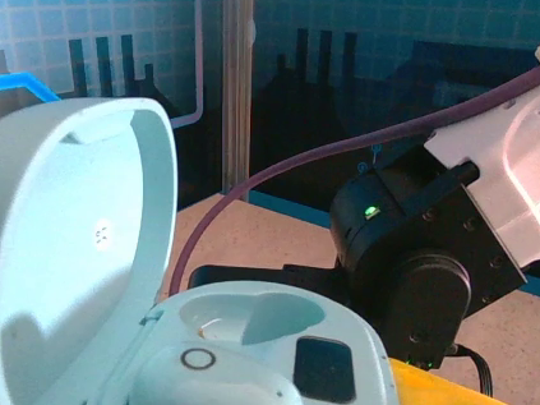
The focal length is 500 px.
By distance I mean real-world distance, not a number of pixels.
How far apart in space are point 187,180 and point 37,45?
0.357 m

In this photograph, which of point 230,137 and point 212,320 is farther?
point 230,137

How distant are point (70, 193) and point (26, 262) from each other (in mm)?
12

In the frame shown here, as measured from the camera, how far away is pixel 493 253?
0.668 feet

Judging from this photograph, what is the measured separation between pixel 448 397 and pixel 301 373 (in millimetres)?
21

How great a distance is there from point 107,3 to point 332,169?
0.437 m

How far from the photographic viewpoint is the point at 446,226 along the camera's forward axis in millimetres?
199

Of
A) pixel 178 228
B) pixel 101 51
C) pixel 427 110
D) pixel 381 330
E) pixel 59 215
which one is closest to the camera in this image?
pixel 59 215

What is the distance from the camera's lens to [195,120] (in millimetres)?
866

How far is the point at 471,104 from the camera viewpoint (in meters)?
0.228

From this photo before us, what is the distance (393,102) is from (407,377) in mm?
727

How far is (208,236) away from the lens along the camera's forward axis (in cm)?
77.3

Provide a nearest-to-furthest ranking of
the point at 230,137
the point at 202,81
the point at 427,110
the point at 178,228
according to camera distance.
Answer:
the point at 427,110, the point at 178,228, the point at 202,81, the point at 230,137

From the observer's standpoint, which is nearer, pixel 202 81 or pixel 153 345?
pixel 153 345

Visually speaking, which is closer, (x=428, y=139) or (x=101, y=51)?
(x=428, y=139)

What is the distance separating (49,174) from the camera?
6.0cm

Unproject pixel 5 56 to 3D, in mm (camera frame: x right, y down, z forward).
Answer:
(-314, -173, 570)

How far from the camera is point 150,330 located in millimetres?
78

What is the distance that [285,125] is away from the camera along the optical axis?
2.910 ft

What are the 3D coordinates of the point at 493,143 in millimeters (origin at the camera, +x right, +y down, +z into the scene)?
(88, -23, 201)

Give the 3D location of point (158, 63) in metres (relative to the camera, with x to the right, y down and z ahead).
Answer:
(-0.173, -0.217, 0.765)

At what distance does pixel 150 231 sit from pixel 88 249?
1.8 cm

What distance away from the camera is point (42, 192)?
5.9 cm
